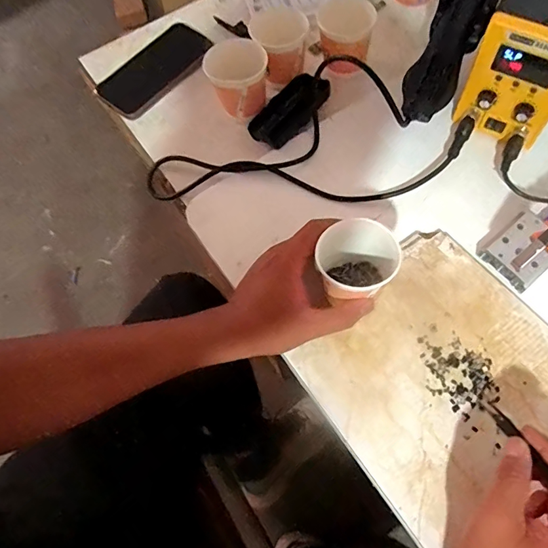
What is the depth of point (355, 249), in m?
0.371
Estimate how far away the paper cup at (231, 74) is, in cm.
51.5
